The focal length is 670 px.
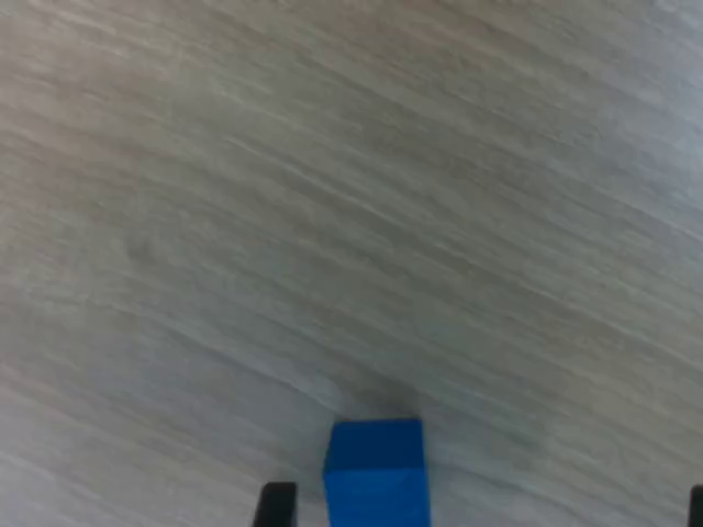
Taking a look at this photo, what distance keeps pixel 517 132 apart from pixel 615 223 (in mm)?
34

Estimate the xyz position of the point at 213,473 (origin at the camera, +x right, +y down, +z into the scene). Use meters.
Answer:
(-0.040, 0.061, 0.197)

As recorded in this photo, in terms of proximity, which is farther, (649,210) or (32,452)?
(32,452)

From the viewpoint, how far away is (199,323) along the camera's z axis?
0.184m

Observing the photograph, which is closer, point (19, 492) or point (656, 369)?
point (656, 369)

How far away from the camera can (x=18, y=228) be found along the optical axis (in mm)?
180

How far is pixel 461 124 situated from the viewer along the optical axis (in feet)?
0.543

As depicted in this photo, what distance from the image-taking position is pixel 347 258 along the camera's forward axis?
0.177 m

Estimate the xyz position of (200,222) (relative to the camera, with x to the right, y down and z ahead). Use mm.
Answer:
(-39, -11, 176)

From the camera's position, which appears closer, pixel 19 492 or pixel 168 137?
pixel 168 137

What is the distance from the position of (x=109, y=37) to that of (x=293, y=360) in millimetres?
95

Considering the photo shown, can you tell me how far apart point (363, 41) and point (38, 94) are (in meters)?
0.082

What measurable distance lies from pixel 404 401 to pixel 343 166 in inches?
2.66

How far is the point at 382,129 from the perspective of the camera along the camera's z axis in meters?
0.167

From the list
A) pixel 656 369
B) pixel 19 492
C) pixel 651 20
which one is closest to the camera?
pixel 651 20

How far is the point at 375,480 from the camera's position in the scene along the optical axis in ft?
0.545

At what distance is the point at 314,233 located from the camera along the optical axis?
17.5 cm

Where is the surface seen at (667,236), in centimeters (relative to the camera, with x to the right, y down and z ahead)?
(8.0, -0.7, 17.0)

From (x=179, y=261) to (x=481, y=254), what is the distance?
80mm

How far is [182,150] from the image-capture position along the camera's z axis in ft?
0.562

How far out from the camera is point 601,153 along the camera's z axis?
6.52 inches

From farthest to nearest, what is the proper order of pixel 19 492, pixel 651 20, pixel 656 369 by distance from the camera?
1. pixel 19 492
2. pixel 656 369
3. pixel 651 20

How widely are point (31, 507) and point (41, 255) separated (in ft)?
0.263
